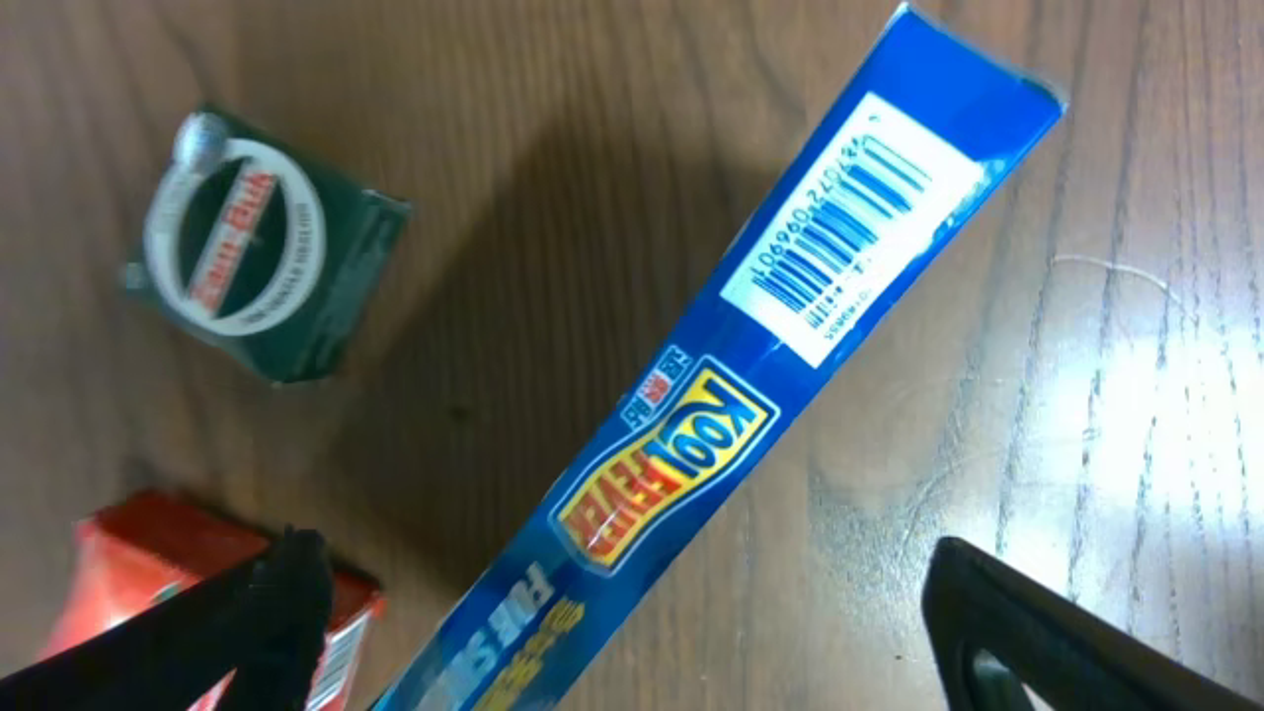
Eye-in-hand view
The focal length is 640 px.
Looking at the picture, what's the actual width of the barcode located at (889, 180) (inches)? 0.7 inches.
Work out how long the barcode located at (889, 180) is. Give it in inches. 1.3 inches.
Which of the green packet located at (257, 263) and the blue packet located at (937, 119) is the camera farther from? The green packet.
